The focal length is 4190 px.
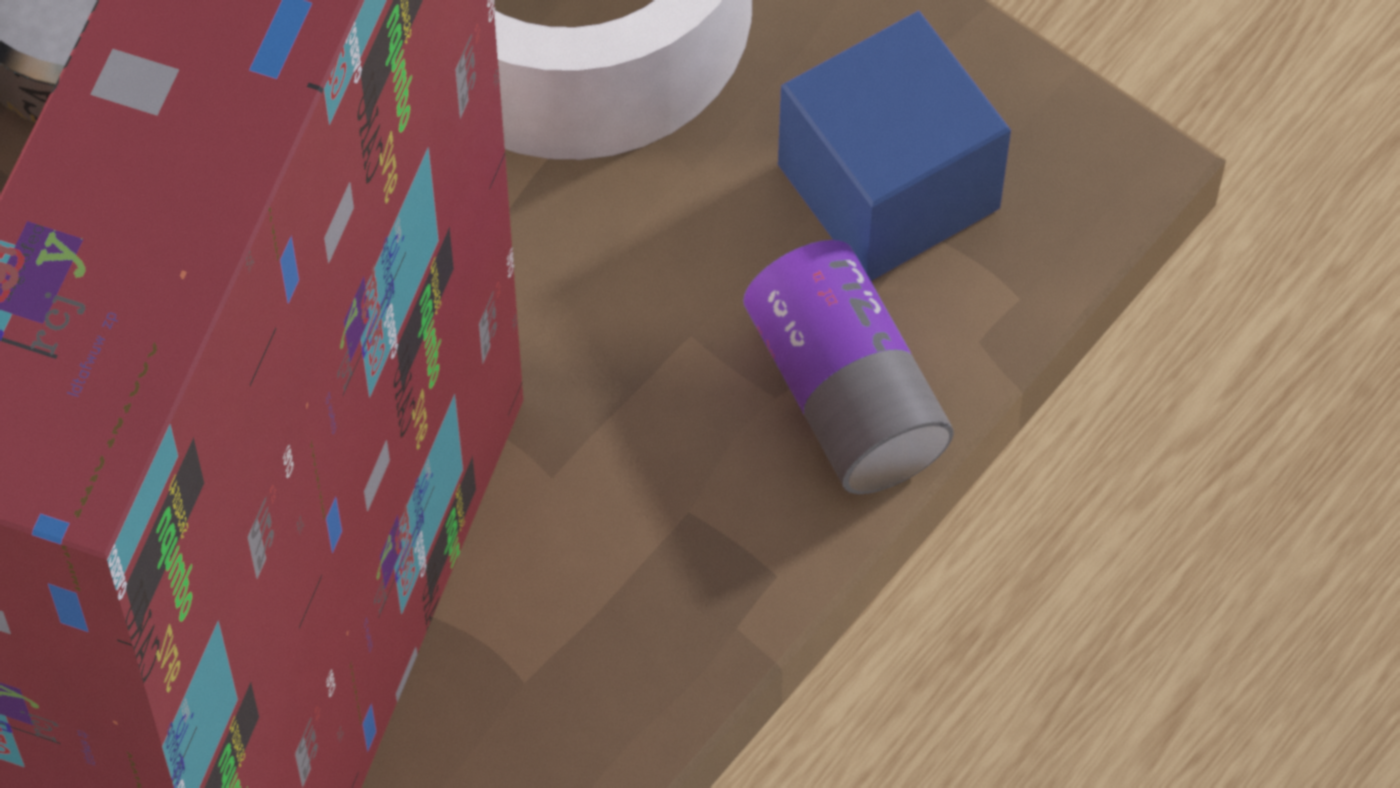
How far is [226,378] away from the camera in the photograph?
831mm

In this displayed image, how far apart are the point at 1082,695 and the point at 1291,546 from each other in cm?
12.8

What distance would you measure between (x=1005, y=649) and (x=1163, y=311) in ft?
0.651

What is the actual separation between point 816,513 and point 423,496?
12.5 centimetres

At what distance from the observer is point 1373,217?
207.6cm

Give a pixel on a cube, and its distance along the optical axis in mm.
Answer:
(893, 145), 1122 mm

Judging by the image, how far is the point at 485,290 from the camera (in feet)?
3.425

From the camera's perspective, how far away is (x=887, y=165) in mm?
1119

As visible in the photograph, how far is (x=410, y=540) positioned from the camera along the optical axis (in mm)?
1049

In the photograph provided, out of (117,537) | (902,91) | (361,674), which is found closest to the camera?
(117,537)

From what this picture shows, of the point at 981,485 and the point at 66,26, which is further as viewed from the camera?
the point at 981,485

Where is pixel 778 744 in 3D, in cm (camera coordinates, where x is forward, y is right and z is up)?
(194.8, 3.7, -16.3)

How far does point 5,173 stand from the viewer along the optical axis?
1168 mm

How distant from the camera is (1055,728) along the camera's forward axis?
195.3 centimetres

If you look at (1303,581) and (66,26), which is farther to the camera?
(1303,581)

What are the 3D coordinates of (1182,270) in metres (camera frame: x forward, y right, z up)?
(2.062, 0.238, 0.061)

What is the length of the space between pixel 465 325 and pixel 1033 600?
97.9 cm

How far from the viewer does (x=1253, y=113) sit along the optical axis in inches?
82.80
